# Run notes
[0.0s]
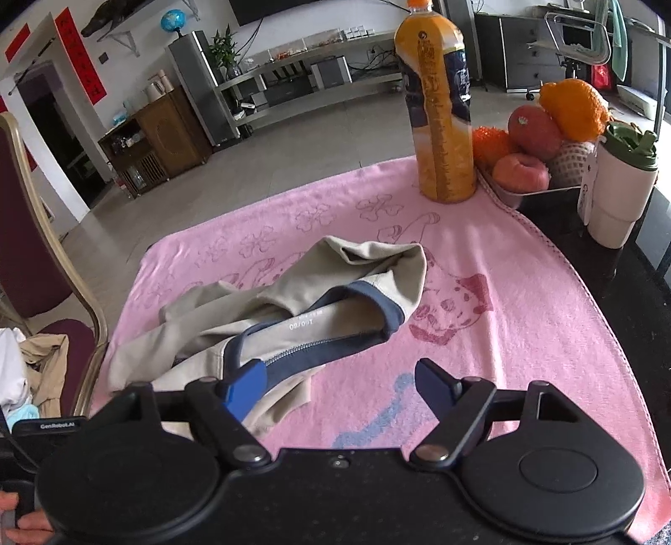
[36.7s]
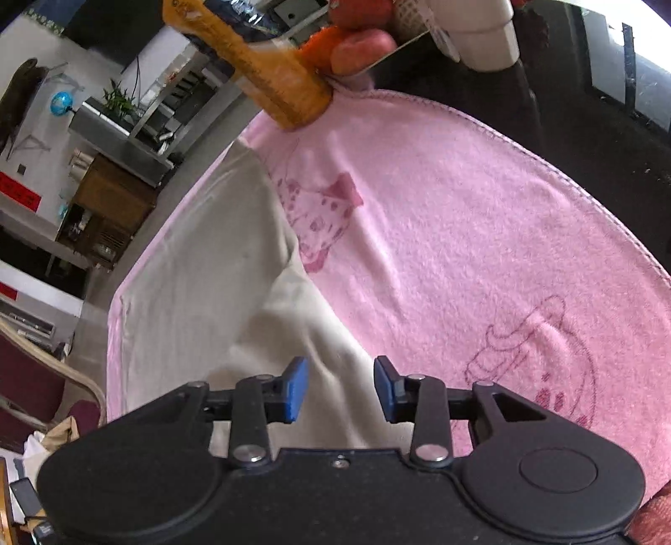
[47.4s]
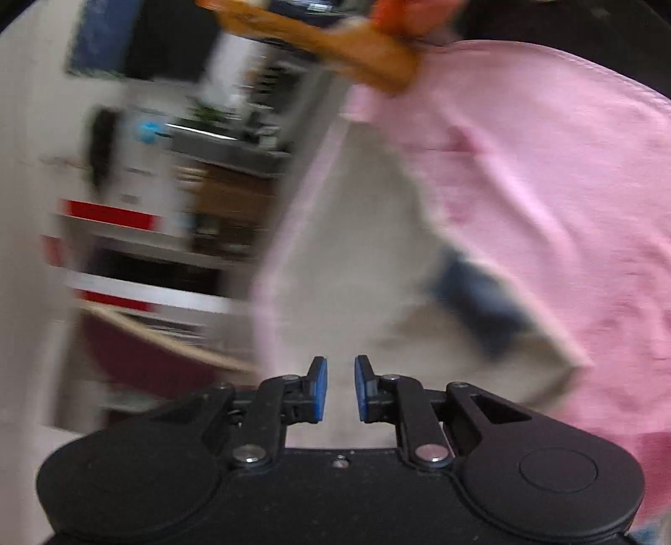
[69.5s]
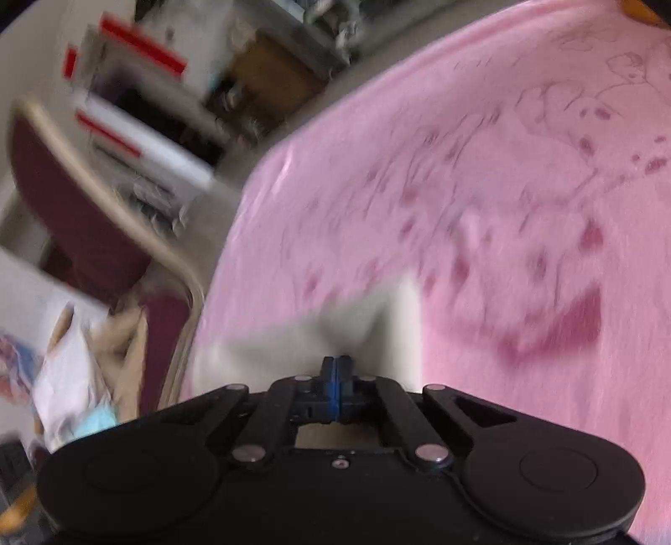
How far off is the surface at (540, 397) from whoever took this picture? Close to 0.090 m.
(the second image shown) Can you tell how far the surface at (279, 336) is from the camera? Roughly 0.254 m from the viewpoint.
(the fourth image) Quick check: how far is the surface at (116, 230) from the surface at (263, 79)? That's roughly 1.886 m.
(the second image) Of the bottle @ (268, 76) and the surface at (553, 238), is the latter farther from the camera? no
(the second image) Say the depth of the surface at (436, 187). Maybe 0.224 m.
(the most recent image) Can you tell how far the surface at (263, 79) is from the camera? It's roughly 1.702 m from the lens.
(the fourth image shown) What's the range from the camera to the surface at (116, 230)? I'd estimate 0.374 m.
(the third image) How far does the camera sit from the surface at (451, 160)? 0.258 m from the camera.
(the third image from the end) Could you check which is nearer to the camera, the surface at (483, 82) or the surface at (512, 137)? The surface at (512, 137), it seems.
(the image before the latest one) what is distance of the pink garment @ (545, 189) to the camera 0.173 m, roughly.
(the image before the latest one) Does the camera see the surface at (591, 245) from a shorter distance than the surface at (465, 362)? yes
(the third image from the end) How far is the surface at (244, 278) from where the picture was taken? Roughly 0.312 m.
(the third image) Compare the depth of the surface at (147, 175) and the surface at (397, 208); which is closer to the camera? The surface at (397, 208) is the nearer one.
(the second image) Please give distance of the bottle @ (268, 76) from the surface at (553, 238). Straight line: 0.334 m.
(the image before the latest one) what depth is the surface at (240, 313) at It's roughly 2.911 m from the lens.
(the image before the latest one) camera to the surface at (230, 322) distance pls Somewhere near 3.280 m.
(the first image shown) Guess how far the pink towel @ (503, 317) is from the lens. The pink towel @ (503, 317) sits about 0.292 m away.
